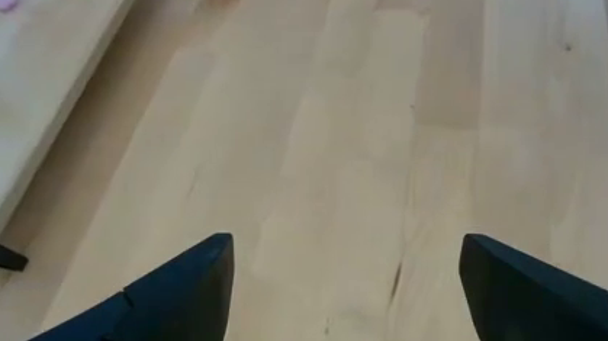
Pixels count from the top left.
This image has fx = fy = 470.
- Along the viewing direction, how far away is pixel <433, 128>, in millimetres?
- 355 mm
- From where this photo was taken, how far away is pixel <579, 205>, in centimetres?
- 30.1 cm
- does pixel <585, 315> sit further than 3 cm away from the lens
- Yep
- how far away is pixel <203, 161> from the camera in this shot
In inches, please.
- 14.9 in
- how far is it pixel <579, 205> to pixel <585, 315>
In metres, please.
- 0.272 m
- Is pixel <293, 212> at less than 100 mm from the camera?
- Nope
